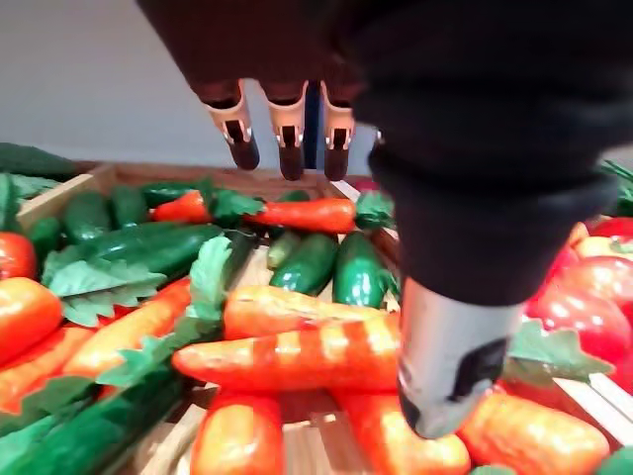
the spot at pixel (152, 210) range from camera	36.0 cm
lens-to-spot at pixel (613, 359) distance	17.4 cm
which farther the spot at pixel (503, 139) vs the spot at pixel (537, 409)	the spot at pixel (537, 409)
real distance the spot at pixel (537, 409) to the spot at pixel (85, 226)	36.6 cm
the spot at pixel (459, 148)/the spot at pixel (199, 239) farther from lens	the spot at pixel (199, 239)
